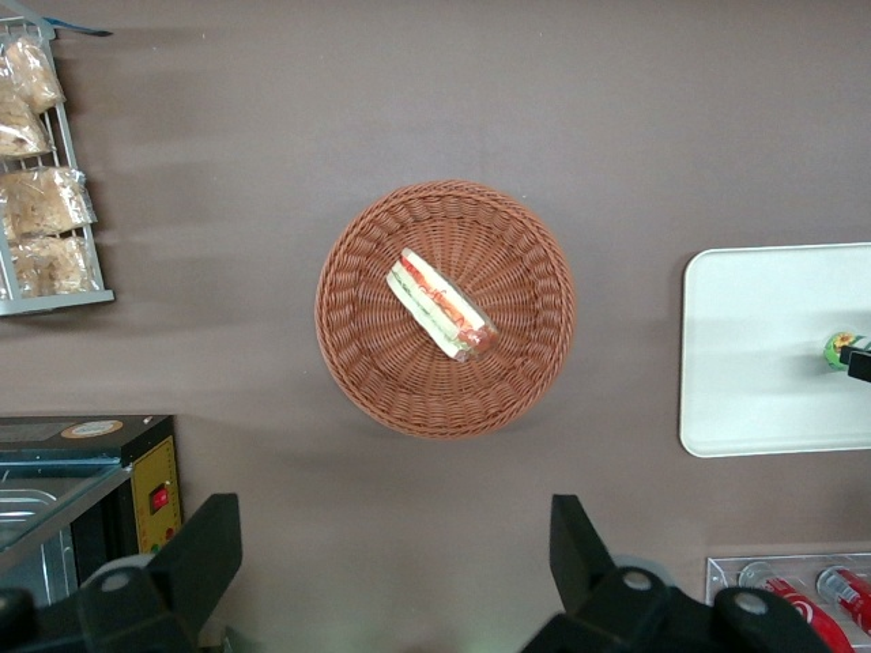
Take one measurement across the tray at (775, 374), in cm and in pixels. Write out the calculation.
Actual span ≈ 25.5 cm
Endpoints: (775, 246), (775, 453)
Span in the image = 453 − 246 = 207 px
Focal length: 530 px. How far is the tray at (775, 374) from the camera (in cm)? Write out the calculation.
Depth = focal length × actual span / span in the image = 530 × 25.5 / 207 = 65.3 cm
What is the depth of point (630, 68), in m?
0.583
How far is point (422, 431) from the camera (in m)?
0.578
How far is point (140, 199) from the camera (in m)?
0.594
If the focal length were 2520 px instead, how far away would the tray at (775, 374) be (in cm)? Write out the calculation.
Depth = focal length × actual span / span in the image = 2520 × 25.5 / 207 = 310.4 cm
